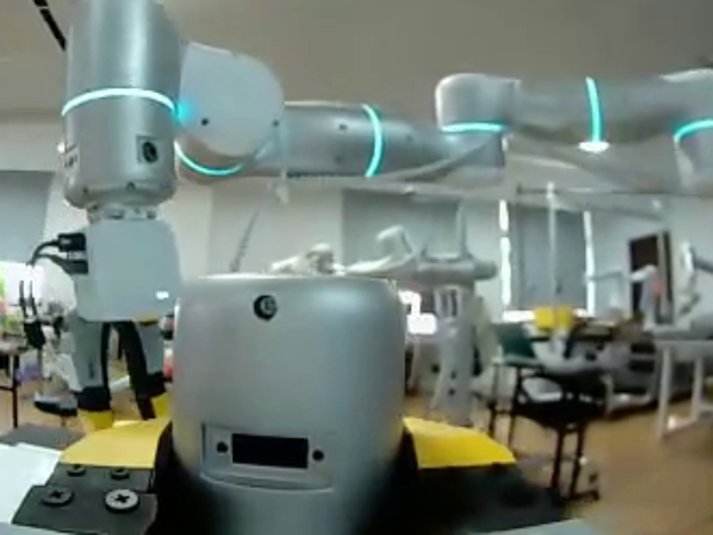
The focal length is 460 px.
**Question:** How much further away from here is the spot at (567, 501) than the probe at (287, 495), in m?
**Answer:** 1.86 m

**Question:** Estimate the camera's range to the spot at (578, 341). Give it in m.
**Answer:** 2.89 m

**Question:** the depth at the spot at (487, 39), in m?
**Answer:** 2.61 m

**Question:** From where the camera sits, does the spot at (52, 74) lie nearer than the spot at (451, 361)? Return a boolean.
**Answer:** false

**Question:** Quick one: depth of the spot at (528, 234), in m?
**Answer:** 4.85 m

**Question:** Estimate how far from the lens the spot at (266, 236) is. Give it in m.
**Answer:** 4.92 m

